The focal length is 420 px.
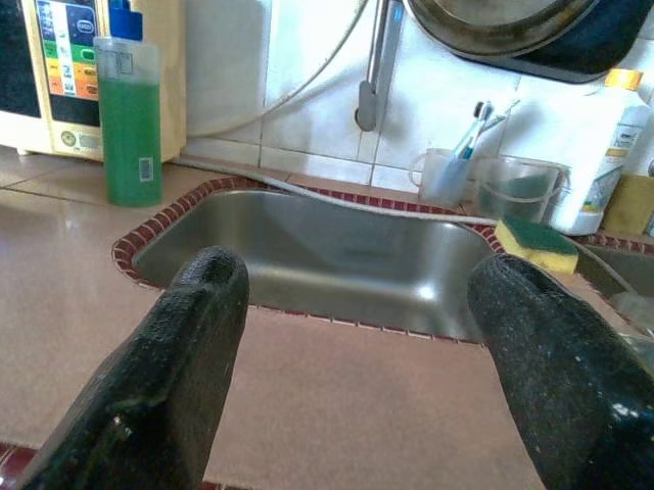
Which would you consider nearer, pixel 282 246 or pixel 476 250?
pixel 476 250

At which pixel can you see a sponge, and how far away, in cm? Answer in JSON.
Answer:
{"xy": [536, 245], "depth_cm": 47.1}

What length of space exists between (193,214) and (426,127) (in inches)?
14.71

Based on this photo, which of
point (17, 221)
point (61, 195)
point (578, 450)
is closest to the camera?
point (578, 450)

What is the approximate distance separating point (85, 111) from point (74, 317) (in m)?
0.33

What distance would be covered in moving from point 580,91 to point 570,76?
3.9 cm

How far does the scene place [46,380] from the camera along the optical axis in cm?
22.5

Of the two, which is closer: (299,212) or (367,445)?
(367,445)

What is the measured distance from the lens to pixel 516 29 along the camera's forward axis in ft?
1.70

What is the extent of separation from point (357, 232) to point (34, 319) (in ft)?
1.41

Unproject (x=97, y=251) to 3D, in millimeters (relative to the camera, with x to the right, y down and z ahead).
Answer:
(-203, 8, 359)

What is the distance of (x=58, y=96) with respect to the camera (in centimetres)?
49.0

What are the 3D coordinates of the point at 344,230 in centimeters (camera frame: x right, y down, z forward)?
(2.2, -1.9, 62.5)

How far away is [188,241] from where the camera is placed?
503 millimetres

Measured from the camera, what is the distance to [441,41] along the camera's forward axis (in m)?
0.57

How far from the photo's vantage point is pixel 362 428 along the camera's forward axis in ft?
0.74

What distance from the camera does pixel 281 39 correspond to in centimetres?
60.9

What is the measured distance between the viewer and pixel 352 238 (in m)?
0.63
